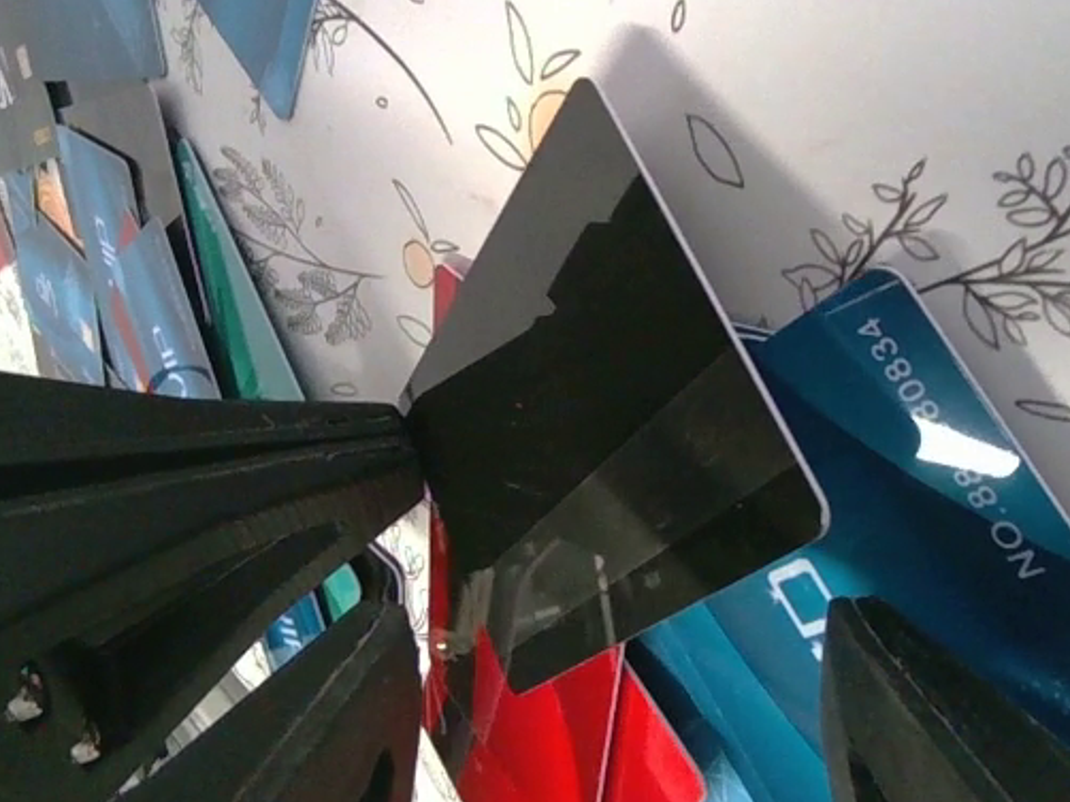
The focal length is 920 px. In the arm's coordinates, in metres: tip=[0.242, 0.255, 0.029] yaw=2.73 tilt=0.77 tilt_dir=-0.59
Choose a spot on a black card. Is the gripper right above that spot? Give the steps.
Black card: at (619, 478)
Where the gripper would land: (703, 599)
Gap right in the image: about -0.015 m
Gap up in the image: about 0.009 m
Image right, in the arm's axes = (cos(yaw), sin(yaw)) = (cos(2.73), sin(2.73)) = (-0.916, 0.400)
Image up, in the arm's axes = (-sin(yaw), cos(yaw)) = (-0.400, -0.916)
Move = gap right * image right + gap up * image up = -0.015 * (-0.916, 0.400) + 0.009 * (-0.400, -0.916) = (0.010, -0.014) m
Target = tip + move = (0.242, 0.255) + (0.010, -0.014) = (0.252, 0.241) m
Length of the move = sqrt(0.010^2 + (-0.014)^2) = 0.017 m
Lined up (within 0.02 m)? 0.017 < 0.02, so yes
